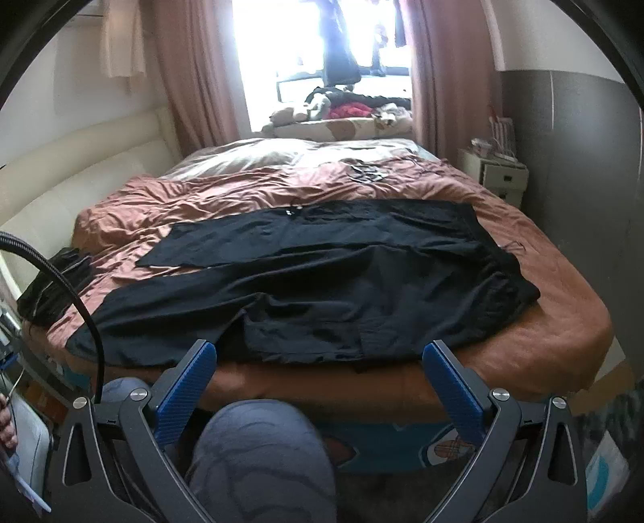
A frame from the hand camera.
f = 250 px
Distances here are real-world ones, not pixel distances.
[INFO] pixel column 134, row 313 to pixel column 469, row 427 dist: 467 millimetres
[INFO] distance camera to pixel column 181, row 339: 309 millimetres
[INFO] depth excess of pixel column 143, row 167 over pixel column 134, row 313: 927 millimetres
